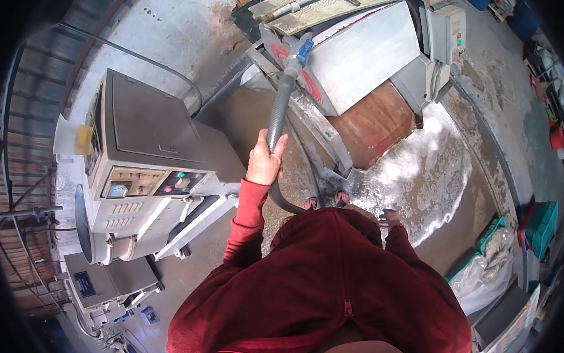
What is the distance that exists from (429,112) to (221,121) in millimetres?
1733

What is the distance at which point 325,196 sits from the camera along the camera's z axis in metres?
1.336

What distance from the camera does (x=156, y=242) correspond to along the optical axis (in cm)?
107.7

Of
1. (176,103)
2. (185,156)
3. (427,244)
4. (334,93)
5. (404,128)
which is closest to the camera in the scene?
(334,93)

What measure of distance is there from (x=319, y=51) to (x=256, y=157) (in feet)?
1.197

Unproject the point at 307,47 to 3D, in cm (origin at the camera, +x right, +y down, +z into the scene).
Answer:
(5.5, -28.4, 35.8)

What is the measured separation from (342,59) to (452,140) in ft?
4.097

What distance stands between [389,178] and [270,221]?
36.94 inches

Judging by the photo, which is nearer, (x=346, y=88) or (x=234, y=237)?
(x=234, y=237)

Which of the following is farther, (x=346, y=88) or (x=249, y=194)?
(x=346, y=88)

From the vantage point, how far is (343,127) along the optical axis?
1.036m

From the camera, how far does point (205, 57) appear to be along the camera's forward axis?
139.4cm

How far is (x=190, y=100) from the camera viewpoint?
1645mm

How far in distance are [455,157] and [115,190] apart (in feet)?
6.382

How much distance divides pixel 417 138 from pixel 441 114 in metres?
0.348

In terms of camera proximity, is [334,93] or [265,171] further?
[334,93]

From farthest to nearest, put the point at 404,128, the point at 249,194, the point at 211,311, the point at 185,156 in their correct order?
the point at 404,128, the point at 185,156, the point at 249,194, the point at 211,311

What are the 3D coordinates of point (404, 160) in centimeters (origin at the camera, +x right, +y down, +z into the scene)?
(86.2, -11.2, 117.5)

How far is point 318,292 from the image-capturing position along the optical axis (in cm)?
18.7

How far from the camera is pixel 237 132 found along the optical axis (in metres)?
1.469

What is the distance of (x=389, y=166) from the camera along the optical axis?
1.212 metres

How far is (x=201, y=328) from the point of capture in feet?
0.426

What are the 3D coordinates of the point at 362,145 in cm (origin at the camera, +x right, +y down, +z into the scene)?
(45.5, -17.5, 102.5)
